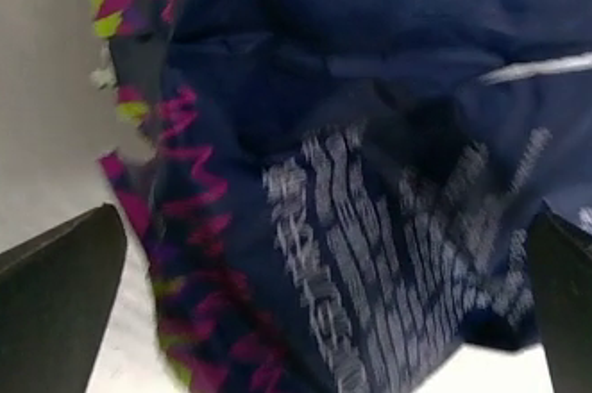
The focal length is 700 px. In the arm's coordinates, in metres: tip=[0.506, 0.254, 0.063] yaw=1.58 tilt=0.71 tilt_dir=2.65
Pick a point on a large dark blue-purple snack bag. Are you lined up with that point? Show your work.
Large dark blue-purple snack bag: pixel (496, 65)
Spot straight below the gripper: (323, 224)
Error right in the image: about 0.019 m
Error up in the image: about 0.038 m
Image right, in the arm's axes = (cos(yaw), sin(yaw)) = (cos(1.58), sin(1.58)) = (-0.009, 1.000)
Image up, in the arm's axes = (-sin(yaw), cos(yaw)) = (-1.000, -0.009)
Move = error right * image right + error up * image up = 0.019 * (-0.009, 1.000) + 0.038 * (-1.000, -0.009) = (-0.038, 0.019) m
New position = tip + move = (0.506, 0.254) + (-0.038, 0.019) = (0.468, 0.273) m
Distance to move = sqrt((-0.038)^2 + 0.019^2) = 0.042 m
Lined up (within 0.02 m)? 0.042 >= 0.02, so no
